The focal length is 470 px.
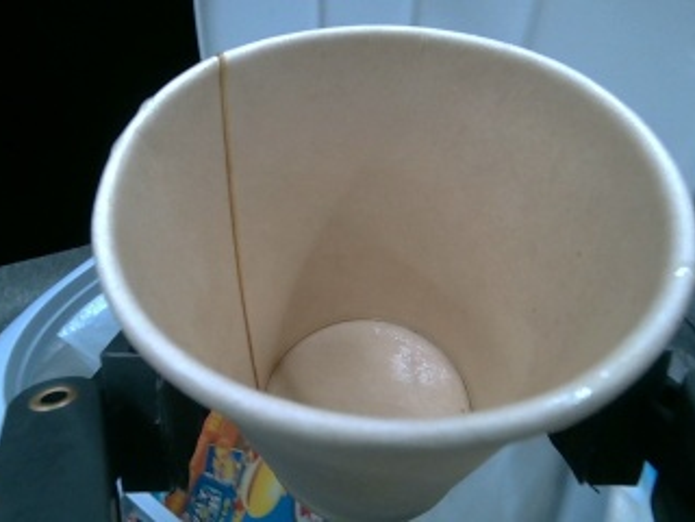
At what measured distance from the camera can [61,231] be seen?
1.217 m

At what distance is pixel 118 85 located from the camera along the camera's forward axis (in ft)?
3.507

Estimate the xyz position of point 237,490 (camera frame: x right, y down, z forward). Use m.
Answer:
(-0.048, 0.101, 0.205)

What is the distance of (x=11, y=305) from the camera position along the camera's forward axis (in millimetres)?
1212

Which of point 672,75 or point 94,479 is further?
point 672,75

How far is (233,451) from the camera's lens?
0.671 ft

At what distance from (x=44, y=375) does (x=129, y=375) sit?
0.123 m

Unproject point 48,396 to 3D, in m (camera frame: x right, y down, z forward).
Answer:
(-0.042, 0.019, 0.063)

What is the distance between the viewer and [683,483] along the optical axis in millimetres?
65

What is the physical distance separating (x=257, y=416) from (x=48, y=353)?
0.158 metres

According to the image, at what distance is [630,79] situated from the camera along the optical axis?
4.82 inches

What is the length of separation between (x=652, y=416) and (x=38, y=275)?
1.539 meters

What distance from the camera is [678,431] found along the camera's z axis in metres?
0.066

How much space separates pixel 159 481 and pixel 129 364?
0.021 m

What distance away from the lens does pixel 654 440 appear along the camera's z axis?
71 mm

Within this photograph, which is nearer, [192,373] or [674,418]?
[192,373]

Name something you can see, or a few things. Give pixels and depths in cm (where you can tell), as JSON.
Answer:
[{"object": "cup", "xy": [396, 240]}, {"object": "colourful wrapper", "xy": [226, 479], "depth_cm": 20.2}]
